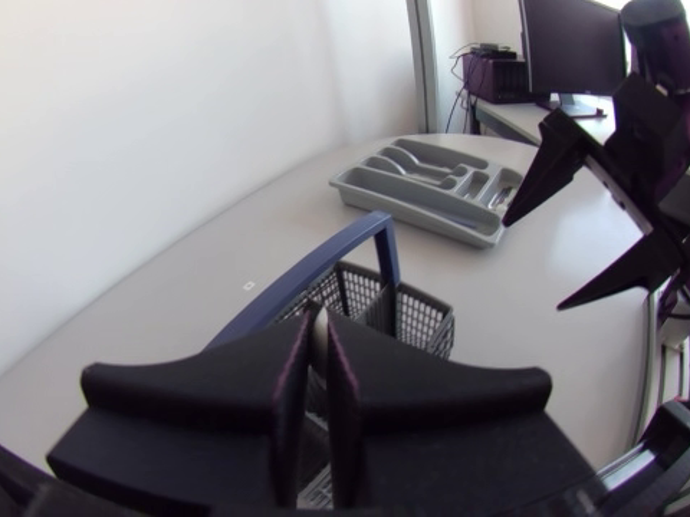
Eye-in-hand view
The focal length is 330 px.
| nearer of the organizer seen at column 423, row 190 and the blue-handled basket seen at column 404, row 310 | blue-handled basket |
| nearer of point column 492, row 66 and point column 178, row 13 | point column 178, row 13 |
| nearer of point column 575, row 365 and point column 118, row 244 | point column 575, row 365 |
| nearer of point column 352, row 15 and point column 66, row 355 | point column 66, row 355 |
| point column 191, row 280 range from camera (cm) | 55.9 |
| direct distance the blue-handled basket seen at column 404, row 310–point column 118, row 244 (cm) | 58.8 |
